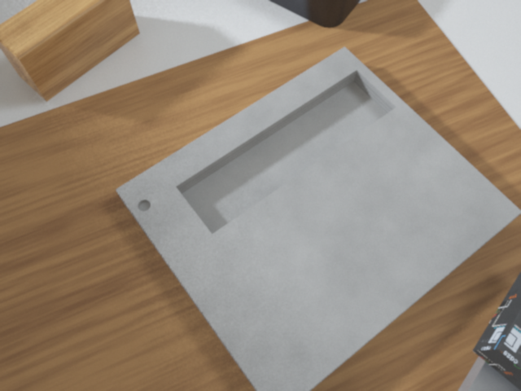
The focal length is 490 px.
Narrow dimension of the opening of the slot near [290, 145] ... 4.5 cm
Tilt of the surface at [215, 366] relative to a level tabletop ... 0°
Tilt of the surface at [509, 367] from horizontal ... 90°
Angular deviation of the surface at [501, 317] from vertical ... 10°
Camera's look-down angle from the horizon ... 65°
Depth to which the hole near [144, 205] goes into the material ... 0.4 cm
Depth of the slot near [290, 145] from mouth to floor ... 1.5 cm
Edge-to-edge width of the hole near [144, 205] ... 0.9 cm
